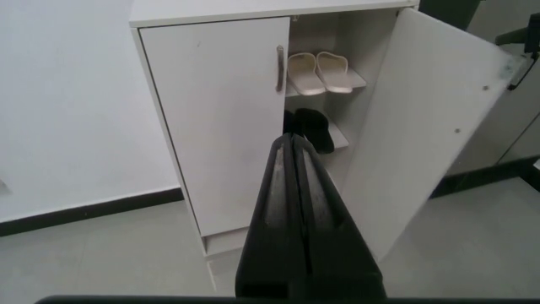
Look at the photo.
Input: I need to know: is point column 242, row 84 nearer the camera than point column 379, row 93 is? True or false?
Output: true
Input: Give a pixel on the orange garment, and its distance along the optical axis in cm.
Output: not in frame
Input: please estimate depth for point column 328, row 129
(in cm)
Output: 79.8 centimeters
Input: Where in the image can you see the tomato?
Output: not in the image
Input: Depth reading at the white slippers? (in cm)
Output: 64.1 centimeters
